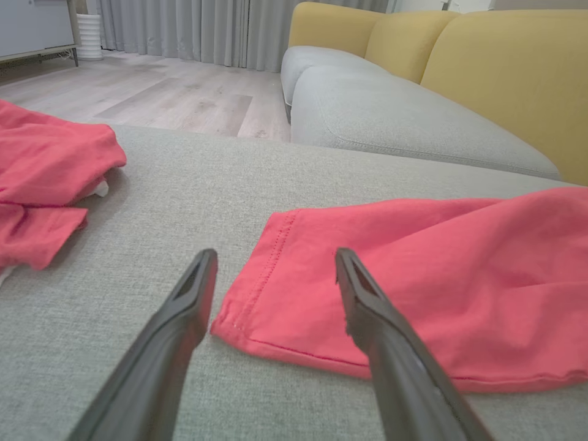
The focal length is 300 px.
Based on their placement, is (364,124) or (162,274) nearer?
(162,274)

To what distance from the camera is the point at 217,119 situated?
169.0 centimetres

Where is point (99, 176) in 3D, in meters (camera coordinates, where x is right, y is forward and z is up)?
(-0.140, 0.208, 0.032)

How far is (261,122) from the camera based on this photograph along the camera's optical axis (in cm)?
175.5

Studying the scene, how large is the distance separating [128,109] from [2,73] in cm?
118.7

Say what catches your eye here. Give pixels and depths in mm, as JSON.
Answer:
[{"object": "garment", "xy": [464, 270], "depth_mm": 179}]

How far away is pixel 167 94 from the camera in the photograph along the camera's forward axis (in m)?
2.00

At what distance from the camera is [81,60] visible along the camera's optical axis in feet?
8.34

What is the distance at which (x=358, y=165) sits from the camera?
14.48 inches

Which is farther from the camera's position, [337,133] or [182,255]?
[337,133]

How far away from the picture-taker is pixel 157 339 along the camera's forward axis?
0.07 m

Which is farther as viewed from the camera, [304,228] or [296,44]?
[296,44]

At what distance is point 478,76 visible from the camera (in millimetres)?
1116

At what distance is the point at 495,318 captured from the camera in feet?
0.56

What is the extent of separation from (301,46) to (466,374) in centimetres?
287.2

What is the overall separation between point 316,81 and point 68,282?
3.615 feet

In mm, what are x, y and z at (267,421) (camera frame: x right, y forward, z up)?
(-11, 126, -89)

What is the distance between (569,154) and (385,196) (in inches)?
28.69
